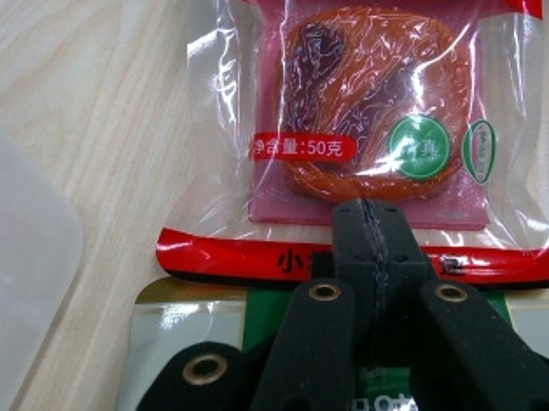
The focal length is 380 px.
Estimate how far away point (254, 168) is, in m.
0.097
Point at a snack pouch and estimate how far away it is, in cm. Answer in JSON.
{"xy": [368, 98], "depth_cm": 9.6}
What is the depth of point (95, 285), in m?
0.107
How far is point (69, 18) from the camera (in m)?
0.153
